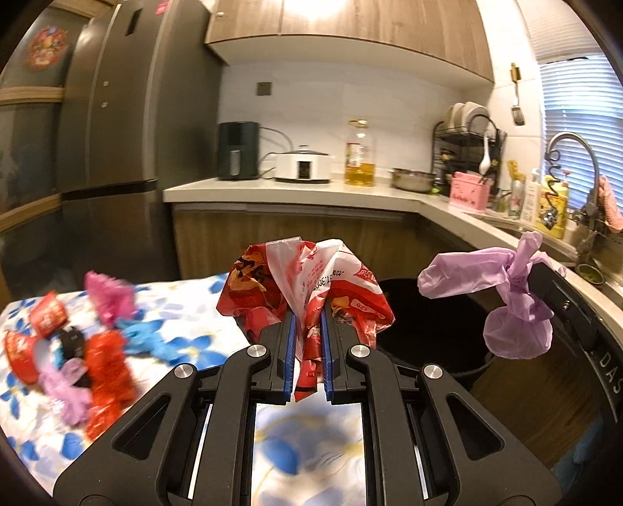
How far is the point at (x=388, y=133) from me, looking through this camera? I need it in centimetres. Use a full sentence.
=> From the look of it, the point at (x=388, y=133) is 123.3cm from the camera.
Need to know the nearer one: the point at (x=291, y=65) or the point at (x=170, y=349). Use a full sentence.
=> Of the point at (x=291, y=65) and the point at (x=170, y=349), the shallower in depth is the point at (x=170, y=349).
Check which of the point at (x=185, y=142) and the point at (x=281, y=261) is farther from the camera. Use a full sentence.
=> Of the point at (x=185, y=142) and the point at (x=281, y=261), the one farther from the camera is the point at (x=185, y=142).
